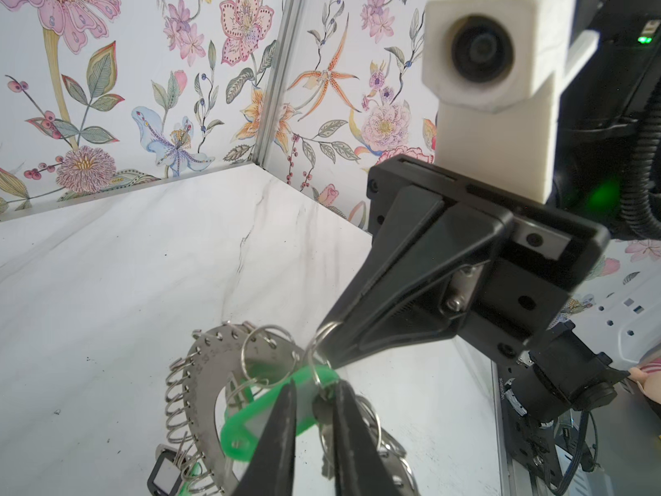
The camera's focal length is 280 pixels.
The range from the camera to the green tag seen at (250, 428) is 0.11 metres.
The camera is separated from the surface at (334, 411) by 0.08 metres.
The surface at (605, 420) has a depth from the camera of 0.52 metres.
